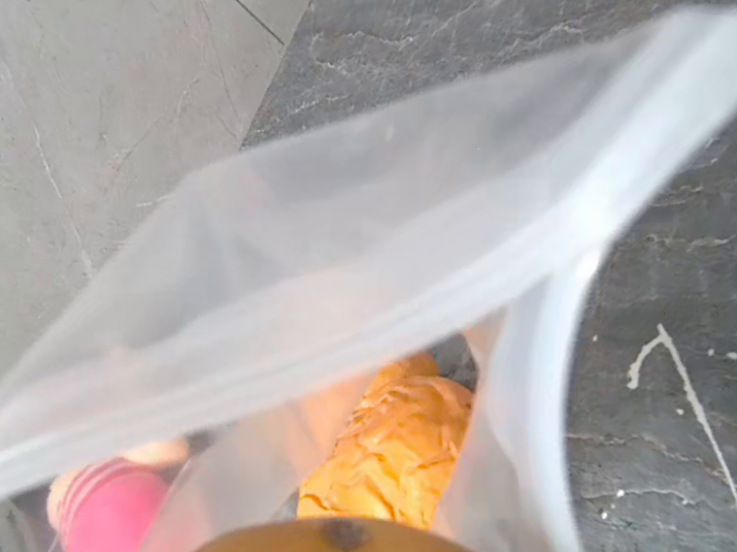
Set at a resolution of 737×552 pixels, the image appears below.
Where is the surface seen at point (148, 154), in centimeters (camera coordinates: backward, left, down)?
(-54.5, 17.9, -8.6)

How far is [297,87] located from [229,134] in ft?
0.422

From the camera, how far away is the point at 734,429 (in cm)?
21.8

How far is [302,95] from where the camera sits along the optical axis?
1.534ft

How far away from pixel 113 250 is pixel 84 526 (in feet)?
0.856

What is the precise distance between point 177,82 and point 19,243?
0.169 m

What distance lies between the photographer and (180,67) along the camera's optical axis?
0.543 meters

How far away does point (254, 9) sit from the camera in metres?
0.568

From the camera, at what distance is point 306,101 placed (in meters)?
0.464

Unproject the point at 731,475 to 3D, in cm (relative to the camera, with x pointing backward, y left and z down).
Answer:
(-21.3, -12.2, 6.3)

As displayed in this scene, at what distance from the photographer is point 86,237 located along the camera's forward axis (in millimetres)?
532

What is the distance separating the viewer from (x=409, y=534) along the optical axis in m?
0.079

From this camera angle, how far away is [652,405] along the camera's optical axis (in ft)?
0.784

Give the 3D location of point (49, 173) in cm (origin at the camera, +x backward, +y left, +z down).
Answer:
(-50.5, 24.1, -6.8)

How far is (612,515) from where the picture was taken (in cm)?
23.3

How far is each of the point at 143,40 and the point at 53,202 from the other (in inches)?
5.23
